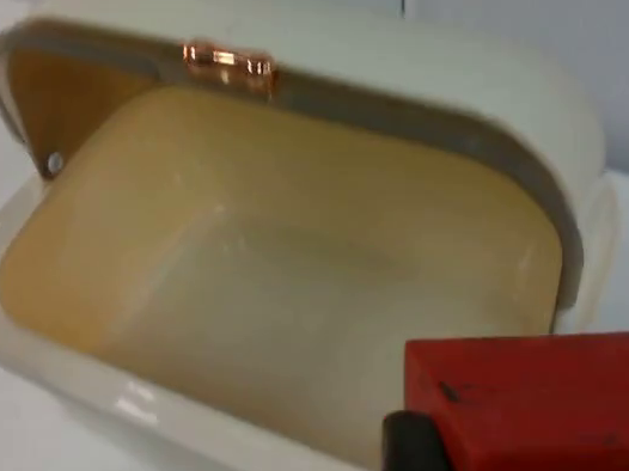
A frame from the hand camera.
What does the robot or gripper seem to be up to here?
Opening or closing a container

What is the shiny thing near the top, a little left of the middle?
It is a copper-colored metal clasp on the edge of a lid.

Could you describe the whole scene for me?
A cream-colored container with rounded corners sits open on a pale surface, and its inside looks empty. Its lid is raised and has a shiny copper-colored clasp on the front edge. A red and black part, probably the gripper, pokes into the lower right corner.

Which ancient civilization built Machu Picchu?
The Inca

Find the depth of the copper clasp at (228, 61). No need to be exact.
0.34 m

